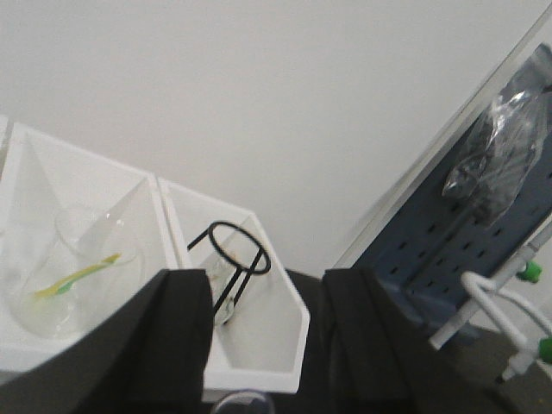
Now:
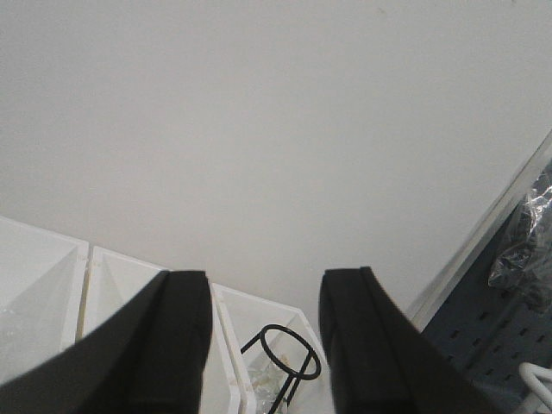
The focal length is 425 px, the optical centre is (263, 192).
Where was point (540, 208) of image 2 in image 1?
[503, 117]
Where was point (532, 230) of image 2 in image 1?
[492, 140]
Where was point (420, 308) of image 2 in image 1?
[372, 219]
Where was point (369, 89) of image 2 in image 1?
out of view
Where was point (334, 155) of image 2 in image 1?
[298, 43]
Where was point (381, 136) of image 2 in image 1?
[351, 25]
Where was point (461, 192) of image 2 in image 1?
[427, 98]
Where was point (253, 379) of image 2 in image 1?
hidden
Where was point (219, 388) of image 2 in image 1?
hidden
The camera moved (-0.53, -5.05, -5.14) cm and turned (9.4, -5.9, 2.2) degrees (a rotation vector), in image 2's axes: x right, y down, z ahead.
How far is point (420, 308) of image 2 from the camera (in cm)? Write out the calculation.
Match in image 1: (372, 219)
Lens distortion: small
Corrected for the turn = (372, 219) rotated by (-9.4, 5.9, -2.2) degrees = (426, 287)
Disparity in y = 287 - 308 = -21 px
Pixels from centre = 287 - 192 = 95 px
Depth = (focal length * move down - pixels from centre * move ahead) / disparity = (425 * (-5.05) - 95 * (-5.14)) / (-21) = (-2146.25 - (-488.3)) / (-21) = -1657.95 / (-21) = 79.0 cm
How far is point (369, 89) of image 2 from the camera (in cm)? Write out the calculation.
Match in image 1: out of view, so can't triangulate
Estimated depth ~ 59.2 cm
